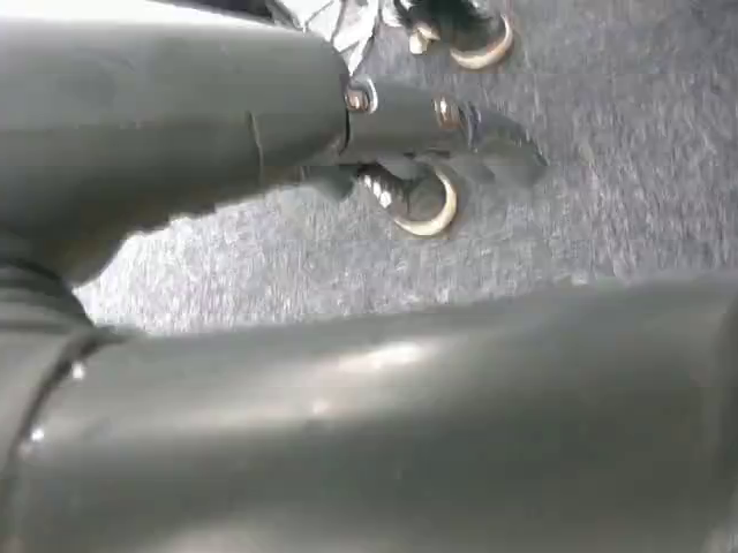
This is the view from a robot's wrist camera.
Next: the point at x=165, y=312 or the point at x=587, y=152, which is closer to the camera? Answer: the point at x=587, y=152
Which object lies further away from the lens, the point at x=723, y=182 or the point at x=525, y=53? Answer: the point at x=525, y=53
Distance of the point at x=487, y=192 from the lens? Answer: 24.9 inches
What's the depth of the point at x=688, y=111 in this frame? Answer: 20.1 inches
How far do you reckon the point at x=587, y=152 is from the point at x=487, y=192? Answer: 5.0 inches
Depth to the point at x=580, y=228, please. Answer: 21.4 inches
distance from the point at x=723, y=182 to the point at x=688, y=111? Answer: 3.6 inches
